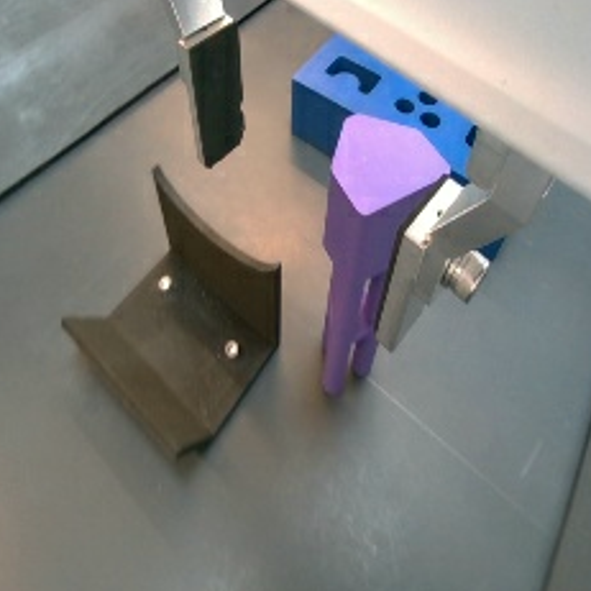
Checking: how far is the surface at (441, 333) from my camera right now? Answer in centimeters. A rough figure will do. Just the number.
33
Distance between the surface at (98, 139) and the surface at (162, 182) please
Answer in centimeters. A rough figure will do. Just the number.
18
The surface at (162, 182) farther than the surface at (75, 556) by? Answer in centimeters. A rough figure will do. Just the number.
6
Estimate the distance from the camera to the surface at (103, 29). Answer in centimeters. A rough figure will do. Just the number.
44
